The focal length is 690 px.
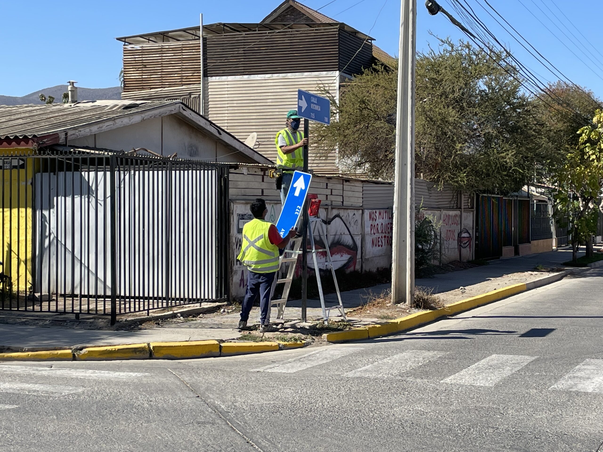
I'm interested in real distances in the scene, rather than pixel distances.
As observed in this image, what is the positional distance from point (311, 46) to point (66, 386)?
22659 mm

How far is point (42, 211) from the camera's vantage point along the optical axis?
1066 cm

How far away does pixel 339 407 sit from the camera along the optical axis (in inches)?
231

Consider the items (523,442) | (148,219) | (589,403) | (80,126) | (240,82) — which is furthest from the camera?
(240,82)

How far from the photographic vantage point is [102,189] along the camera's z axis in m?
12.3

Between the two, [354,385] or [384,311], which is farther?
[384,311]

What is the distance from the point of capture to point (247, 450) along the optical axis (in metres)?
4.72

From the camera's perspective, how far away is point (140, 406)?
5.84 m

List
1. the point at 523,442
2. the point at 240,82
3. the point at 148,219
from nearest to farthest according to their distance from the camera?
the point at 523,442, the point at 148,219, the point at 240,82

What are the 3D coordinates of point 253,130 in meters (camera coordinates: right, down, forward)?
(-1.96, -3.91, 28.14)

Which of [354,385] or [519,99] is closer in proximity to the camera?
[354,385]

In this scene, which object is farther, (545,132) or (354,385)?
(545,132)

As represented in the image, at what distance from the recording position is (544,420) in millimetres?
5488

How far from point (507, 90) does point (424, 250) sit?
6.46 m

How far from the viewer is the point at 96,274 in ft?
35.6

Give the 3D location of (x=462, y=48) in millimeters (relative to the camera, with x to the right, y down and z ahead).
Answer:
(5113, -5652, 21969)

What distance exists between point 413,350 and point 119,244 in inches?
190

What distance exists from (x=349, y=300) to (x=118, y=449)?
8.77 m

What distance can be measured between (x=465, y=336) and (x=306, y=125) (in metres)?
3.78

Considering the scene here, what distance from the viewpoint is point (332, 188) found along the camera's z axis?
50.9 feet

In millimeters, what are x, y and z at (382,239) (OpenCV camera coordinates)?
(2118, 354, 18031)

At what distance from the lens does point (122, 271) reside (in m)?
11.8

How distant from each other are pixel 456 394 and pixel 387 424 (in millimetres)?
1216
